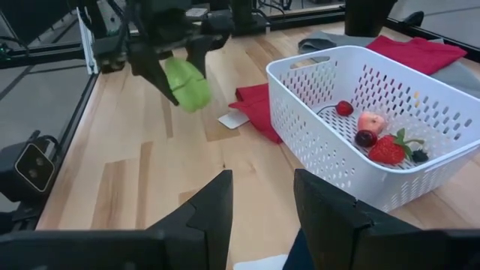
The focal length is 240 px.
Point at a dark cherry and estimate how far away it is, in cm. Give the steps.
Pixel: (365, 138)
Endpoints: (355, 138), (376, 138)
Apparent span = 376 - 355 = 21 px
Real span ≈ 2.4 cm
Distance from the camera = focal length · real span / apparent span = 240 · 2.4 / 21 = 27.4 cm
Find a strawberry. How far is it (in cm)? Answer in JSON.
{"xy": [387, 150], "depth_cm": 26.8}
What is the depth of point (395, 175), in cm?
17.1
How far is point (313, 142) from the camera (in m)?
0.237
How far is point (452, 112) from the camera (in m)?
0.243
